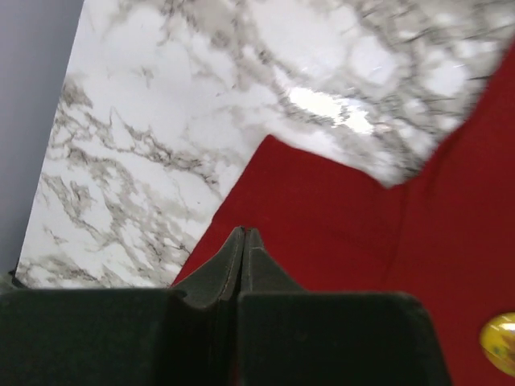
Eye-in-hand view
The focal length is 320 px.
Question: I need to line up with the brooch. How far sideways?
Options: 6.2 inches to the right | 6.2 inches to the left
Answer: 6.2 inches to the right

